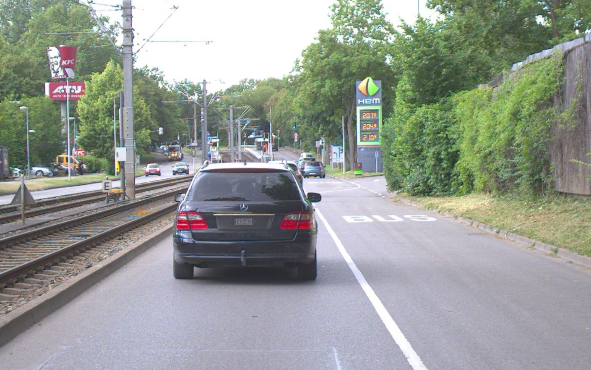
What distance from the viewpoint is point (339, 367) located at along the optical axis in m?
10.6

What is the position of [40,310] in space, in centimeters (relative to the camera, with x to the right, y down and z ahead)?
(-232, 113, 1306)

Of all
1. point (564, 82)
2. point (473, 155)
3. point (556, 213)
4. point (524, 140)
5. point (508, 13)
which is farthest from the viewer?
point (508, 13)

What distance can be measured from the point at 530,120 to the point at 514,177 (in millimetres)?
1888

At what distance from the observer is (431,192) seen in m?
50.7

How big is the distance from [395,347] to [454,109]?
124 feet

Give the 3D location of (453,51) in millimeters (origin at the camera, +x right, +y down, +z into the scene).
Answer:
(5568, -4697, 50828)

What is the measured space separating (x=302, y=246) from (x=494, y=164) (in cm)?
2196

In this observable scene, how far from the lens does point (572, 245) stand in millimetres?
22914

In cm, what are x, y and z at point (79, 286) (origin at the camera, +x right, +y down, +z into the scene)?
(-232, 108, 1537)

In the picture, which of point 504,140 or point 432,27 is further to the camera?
point 432,27

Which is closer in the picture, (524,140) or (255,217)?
(255,217)

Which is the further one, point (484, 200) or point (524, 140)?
point (484, 200)

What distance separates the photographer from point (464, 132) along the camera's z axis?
4706cm

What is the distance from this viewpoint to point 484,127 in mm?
39066

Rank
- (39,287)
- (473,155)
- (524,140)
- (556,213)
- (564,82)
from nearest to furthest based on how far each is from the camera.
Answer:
1. (39,287)
2. (556,213)
3. (564,82)
4. (524,140)
5. (473,155)

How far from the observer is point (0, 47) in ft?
251

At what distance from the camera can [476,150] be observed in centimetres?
4648

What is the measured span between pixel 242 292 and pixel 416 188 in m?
37.7

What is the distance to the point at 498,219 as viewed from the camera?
31911 millimetres

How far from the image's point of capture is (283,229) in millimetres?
16507

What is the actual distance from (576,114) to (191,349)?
1920 cm

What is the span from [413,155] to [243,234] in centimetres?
3611
